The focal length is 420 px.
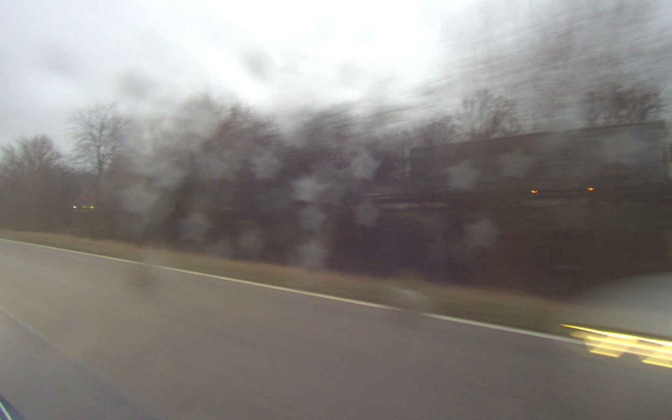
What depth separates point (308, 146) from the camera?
45.8ft

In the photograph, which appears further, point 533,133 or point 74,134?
point 74,134

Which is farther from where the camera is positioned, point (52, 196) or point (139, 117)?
point (52, 196)

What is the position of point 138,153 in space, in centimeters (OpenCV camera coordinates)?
(-1147, -321, 2442)

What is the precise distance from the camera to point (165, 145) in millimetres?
23003

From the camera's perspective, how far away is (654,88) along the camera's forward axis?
27.5 ft

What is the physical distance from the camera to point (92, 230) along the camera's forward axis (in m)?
27.4

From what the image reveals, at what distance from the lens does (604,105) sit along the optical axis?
8.79m

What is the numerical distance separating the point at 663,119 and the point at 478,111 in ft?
13.2

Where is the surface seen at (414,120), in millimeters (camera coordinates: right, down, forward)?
(2193, -2434, 11661)

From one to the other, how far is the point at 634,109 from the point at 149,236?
20.3 meters

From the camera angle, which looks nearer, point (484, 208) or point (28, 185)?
point (484, 208)

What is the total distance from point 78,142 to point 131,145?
2047 centimetres

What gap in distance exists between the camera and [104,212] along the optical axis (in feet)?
83.0

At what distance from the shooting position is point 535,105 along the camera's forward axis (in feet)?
29.3

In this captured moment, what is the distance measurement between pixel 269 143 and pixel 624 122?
11647 millimetres

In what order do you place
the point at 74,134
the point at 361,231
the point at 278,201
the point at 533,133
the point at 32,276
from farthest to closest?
the point at 74,134
the point at 278,201
the point at 361,231
the point at 32,276
the point at 533,133

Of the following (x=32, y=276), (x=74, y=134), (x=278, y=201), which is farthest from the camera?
(x=74, y=134)

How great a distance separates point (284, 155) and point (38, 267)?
26.3 feet

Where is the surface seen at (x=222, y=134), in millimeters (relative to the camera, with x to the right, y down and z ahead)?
(-5018, -3269, 18655)

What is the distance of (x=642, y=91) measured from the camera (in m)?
8.05

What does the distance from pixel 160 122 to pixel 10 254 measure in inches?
372

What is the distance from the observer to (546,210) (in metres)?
8.96
